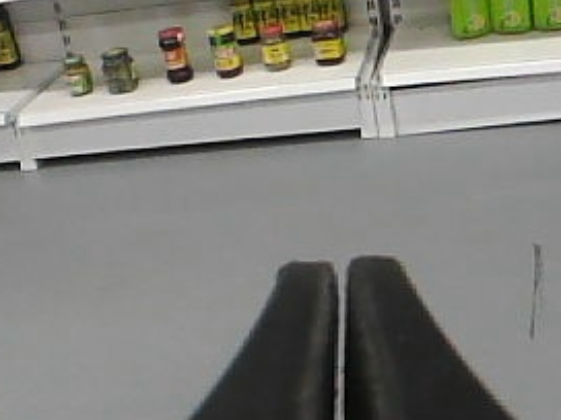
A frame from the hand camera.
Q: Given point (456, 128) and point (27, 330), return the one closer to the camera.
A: point (27, 330)
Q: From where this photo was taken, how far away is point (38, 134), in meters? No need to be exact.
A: 2.6
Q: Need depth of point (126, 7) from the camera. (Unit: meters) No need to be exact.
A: 2.8
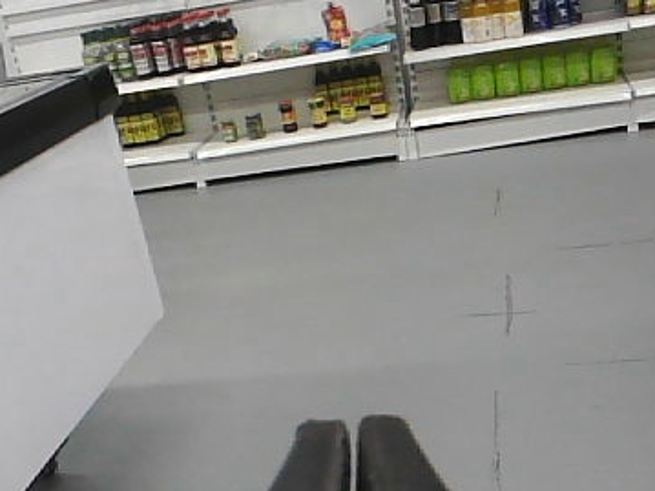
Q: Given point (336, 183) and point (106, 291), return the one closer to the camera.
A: point (106, 291)
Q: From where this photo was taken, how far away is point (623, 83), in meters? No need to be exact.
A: 3.7
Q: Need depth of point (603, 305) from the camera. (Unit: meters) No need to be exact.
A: 2.2
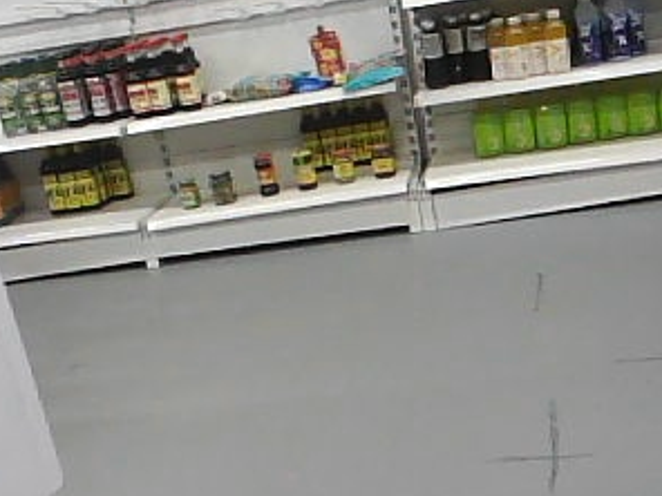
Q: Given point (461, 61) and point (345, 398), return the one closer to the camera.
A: point (345, 398)
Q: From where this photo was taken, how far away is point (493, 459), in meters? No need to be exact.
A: 2.1
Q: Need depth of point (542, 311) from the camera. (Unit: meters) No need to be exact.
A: 2.7
